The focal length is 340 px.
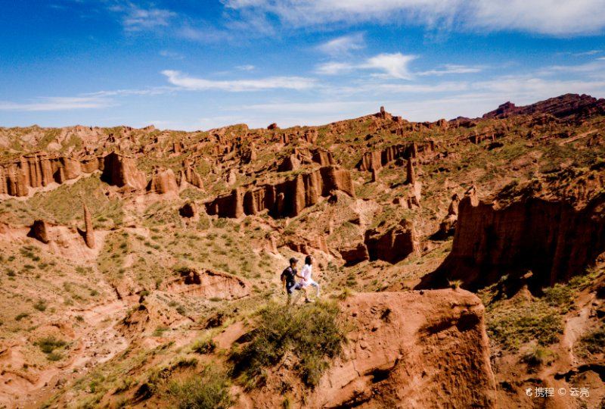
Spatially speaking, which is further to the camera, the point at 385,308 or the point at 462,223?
the point at 462,223

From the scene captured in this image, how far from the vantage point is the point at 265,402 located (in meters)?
6.95

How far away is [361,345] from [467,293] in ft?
10.9

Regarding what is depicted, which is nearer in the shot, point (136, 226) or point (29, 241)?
point (29, 241)

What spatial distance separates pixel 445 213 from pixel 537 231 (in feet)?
123

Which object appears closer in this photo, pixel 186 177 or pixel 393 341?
pixel 393 341

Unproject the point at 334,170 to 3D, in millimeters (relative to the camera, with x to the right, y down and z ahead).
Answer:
(5823, -6097, 61250)

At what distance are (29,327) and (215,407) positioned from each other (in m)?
25.8

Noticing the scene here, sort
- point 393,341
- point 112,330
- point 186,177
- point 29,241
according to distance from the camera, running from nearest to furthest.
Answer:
point 393,341 → point 112,330 → point 29,241 → point 186,177

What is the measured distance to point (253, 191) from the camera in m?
60.5

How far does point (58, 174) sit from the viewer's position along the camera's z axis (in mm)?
59344

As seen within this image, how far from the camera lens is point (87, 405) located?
1105 centimetres

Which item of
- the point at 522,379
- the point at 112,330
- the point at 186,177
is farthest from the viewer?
the point at 186,177

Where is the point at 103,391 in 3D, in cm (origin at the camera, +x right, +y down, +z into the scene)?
(-706, 664, 1198)

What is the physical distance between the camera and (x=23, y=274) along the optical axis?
2911 cm

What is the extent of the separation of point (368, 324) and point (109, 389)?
9.63m

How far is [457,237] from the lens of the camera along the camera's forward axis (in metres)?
27.9

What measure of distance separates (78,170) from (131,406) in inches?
2594

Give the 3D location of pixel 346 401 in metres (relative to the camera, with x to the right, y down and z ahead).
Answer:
(0.94, 4.17, 7.16)

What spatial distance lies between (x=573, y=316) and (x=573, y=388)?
13.3ft

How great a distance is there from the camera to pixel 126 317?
26625 mm

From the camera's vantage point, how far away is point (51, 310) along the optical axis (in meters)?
26.9

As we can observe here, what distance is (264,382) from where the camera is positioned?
23.5 feet
